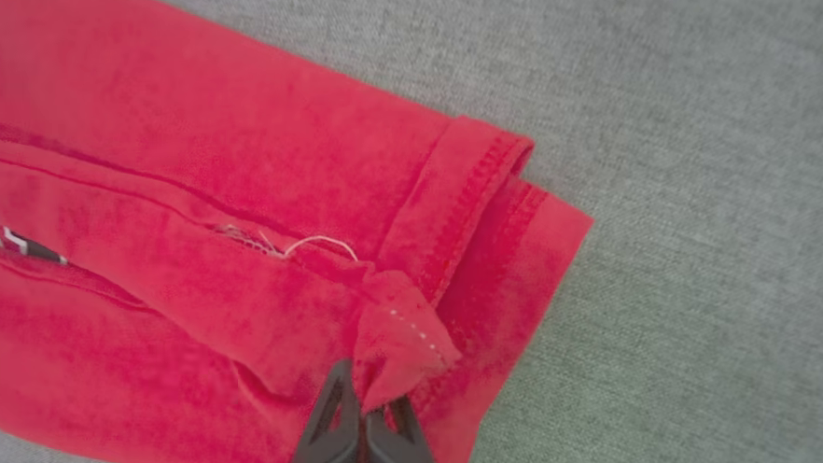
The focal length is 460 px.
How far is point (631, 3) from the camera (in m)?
0.113
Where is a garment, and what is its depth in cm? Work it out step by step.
Location: (147, 141)
Edge pixels: (48, 444), (205, 21)
Apparent size = sqrt((205 - 48)^2 + (444 - 21)^2) = 451 px
Physical size: about 14.1 cm
Distance = focal length * physical size / apparent size = 460 * 14.1 / 451 = 14.4 cm
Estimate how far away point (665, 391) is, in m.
0.115
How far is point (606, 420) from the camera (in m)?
0.118
